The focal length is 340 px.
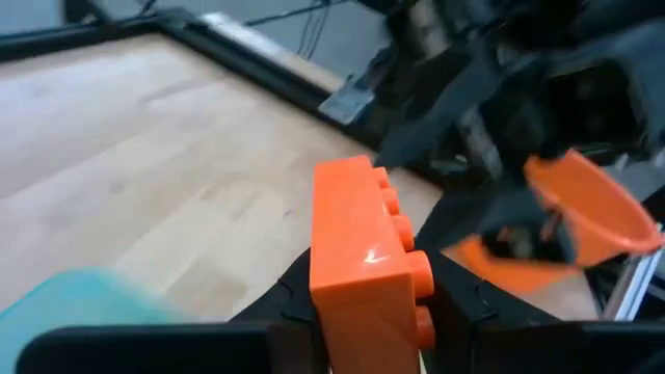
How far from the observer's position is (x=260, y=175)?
0.367 meters

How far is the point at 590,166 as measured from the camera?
36.4 centimetres

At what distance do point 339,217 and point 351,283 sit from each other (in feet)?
0.082

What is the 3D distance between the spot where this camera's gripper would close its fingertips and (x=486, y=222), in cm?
9.9

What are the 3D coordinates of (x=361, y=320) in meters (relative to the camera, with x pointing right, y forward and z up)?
(0.005, 0.065, -0.025)

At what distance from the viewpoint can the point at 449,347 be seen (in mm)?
69

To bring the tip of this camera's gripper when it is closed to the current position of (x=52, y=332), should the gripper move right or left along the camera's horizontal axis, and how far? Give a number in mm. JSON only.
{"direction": "left", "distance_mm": 40}

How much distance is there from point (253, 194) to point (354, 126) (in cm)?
20.0

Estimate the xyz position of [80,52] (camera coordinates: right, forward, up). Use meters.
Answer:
(-0.310, 0.406, 0.168)

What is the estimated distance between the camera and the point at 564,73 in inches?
6.72

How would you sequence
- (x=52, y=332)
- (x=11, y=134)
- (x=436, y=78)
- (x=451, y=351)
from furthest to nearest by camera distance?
(x=11, y=134), (x=436, y=78), (x=451, y=351), (x=52, y=332)

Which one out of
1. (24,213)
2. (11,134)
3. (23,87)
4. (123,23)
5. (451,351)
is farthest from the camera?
(123,23)

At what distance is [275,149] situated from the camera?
1.347 feet

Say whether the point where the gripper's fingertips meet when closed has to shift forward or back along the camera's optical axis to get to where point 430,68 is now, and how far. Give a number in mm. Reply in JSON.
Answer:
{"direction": "forward", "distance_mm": 68}

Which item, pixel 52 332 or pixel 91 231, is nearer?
pixel 52 332

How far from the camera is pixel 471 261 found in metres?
0.373

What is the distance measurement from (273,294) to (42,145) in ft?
1.111

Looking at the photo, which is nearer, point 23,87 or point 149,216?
point 149,216

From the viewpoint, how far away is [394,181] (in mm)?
453

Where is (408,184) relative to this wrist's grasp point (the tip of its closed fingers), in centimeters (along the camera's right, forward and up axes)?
(9.0, 35.1, 2.8)

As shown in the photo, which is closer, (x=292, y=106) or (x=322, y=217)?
(x=322, y=217)

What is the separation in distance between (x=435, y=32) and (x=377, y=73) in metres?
0.291

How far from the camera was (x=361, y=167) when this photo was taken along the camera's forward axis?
11.5 cm

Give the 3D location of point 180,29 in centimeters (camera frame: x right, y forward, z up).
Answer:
(-23.5, 50.5, 24.4)

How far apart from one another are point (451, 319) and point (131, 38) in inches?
22.08

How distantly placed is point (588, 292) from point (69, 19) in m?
0.775

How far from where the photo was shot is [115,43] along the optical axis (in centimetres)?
44.8
